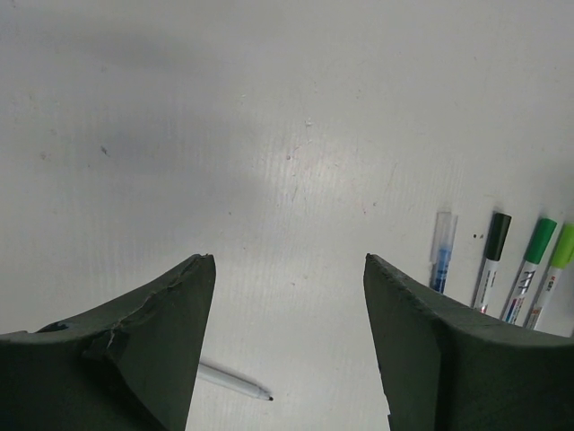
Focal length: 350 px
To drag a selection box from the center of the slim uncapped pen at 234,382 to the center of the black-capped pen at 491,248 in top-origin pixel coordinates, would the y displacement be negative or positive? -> negative
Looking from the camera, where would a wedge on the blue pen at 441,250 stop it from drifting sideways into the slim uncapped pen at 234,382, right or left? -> left
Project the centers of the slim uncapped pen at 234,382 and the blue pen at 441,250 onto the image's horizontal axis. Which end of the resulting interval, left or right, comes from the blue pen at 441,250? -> right
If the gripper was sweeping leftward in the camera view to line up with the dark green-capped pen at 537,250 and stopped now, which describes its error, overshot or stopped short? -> overshot
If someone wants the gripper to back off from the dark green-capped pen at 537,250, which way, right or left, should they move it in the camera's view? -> left
